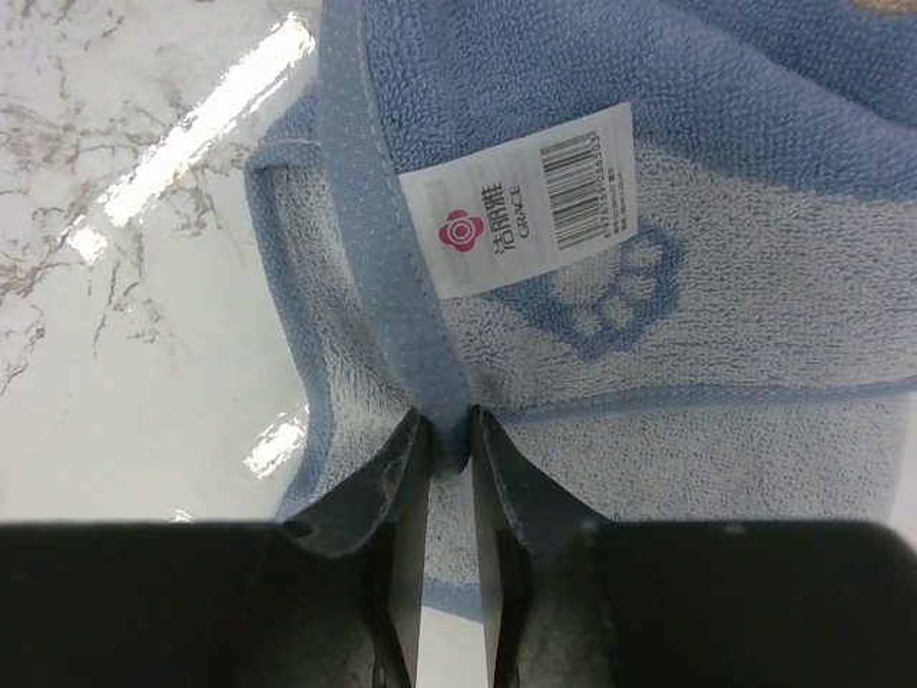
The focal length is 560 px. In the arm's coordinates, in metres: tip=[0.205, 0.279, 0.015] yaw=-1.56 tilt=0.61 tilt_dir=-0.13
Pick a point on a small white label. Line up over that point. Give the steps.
Small white label: pixel (507, 214)
Going straight down, the gripper lands at: (448, 423)
Error right in the image ~ 0.013 m
Error up in the image ~ 0.054 m
Image right, in the arm's axes = (cos(yaw), sin(yaw)) = (cos(-1.56), sin(-1.56)) = (0.011, -1.000)
Image up, in the arm's axes = (-sin(yaw), cos(yaw)) = (1.000, 0.011)
Move = error right * image right + error up * image up = 0.013 * (0.011, -1.000) + 0.054 * (1.000, 0.011) = (0.054, -0.012) m
New position = tip + move = (0.205, 0.279) + (0.054, -0.012) = (0.259, 0.267) m
Length of the move = sqrt(0.054**2 + (-0.012)**2) = 0.055 m
Lined up before the move (within 0.02 m)? 0.055 >= 0.02, so no
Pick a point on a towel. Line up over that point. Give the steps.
Towel: pixel (714, 366)
Going straight down, the gripper lands at: (448, 423)
Error right in the image ~ 0.068 m
Error up in the image ~ 0.015 m
Image right, in the arm's axes = (cos(yaw), sin(yaw)) = (cos(-1.56), sin(-1.56)) = (0.011, -1.000)
Image up, in the arm's axes = (-sin(yaw), cos(yaw)) = (1.000, 0.011)
Move = error right * image right + error up * image up = 0.068 * (0.011, -1.000) + 0.015 * (1.000, 0.011) = (0.016, -0.068) m
New position = tip + move = (0.205, 0.279) + (0.016, -0.068) = (0.221, 0.211) m
Length of the move = sqrt(0.016**2 + (-0.068)**2) = 0.070 m
Lined up before the move (within 0.02 m)? 0.070 >= 0.02, so no
